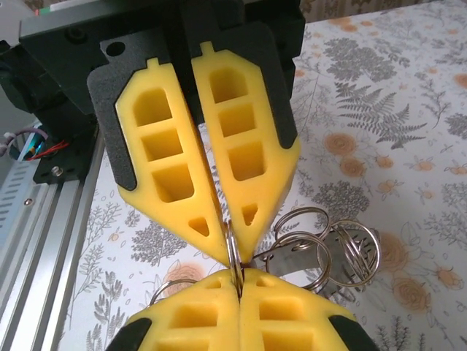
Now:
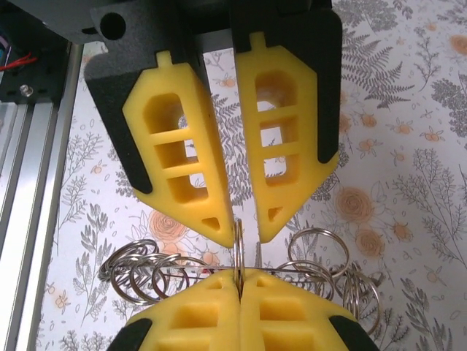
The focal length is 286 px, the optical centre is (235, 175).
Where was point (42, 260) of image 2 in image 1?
[54, 336]
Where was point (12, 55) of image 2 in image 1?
[49, 144]
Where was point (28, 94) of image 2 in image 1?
[58, 174]
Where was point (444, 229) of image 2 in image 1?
out of view
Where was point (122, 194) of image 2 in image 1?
[137, 259]
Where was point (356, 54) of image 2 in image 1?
[360, 103]
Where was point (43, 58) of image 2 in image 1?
[74, 143]
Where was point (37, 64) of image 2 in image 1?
[68, 148]
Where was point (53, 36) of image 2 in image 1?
[83, 123]
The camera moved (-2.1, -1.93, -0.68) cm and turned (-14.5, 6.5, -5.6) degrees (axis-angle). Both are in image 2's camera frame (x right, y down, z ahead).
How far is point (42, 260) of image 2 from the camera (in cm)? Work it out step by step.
Match in image 1: (54, 336)
Lens distortion: small
Corrected for the turn = (54, 336) rotated by (14.5, -6.5, 5.6) degrees = (14, 241)
Disparity in x = 14 − 42 = -28 px
Pixels from centre = 14 − 235 = -221 px
Depth = (focal length × move right − pixels from centre × move ahead) / disparity = (286 × (-2.1) − (-221) × (-0.68)) / (-28) = (-600.6 − 150.28) / (-28) = -750.88 / (-28) = 26.8 cm
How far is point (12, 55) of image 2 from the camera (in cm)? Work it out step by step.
Match in image 1: (49, 144)
Lens distortion: small
Corrected for the turn = (49, 144) rotated by (14.5, -6.5, 5.6) degrees = (-10, 37)
Disparity in x = -10 − 12 = -22 px
Pixels from centre = -10 − 235 = -245 px
Depth = (focal length × move right − pixels from centre × move ahead) / disparity = (286 × (-2.1) − (-245) × (-0.68)) / (-22) = (-600.6 − 166.6) / (-22) = -767.2 / (-22) = 34.9 cm
